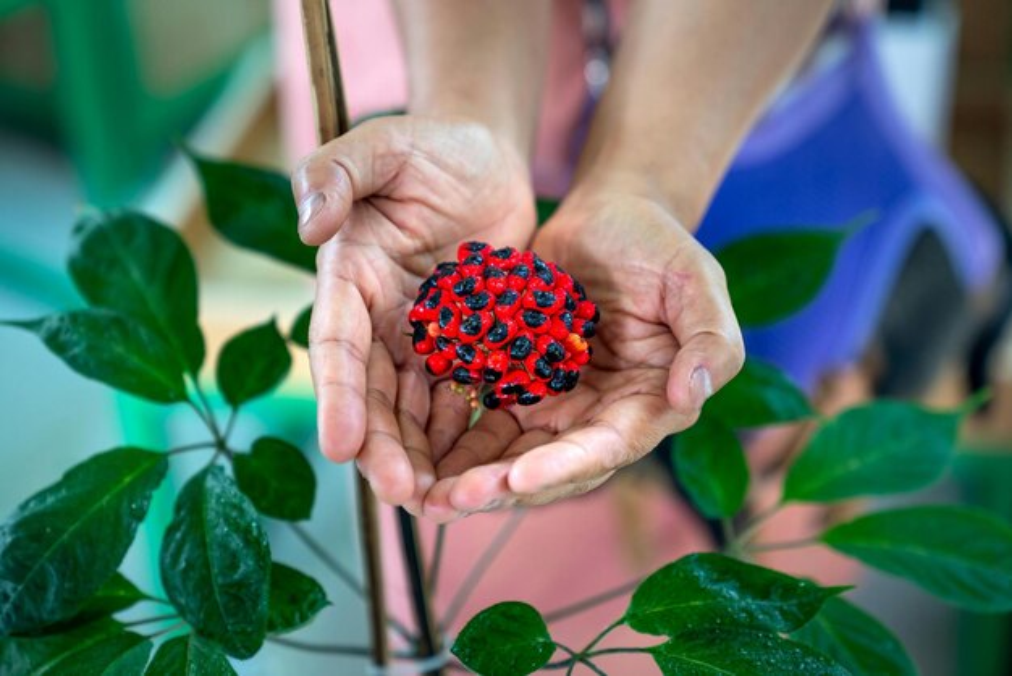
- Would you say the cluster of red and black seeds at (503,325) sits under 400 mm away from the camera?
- No
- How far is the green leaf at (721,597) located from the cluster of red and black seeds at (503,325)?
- Around 125 mm
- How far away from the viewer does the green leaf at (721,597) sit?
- Around 604 mm
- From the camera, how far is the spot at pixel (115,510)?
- Around 632 mm
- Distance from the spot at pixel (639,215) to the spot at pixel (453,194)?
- Around 72 mm
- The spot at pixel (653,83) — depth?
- Around 774 mm
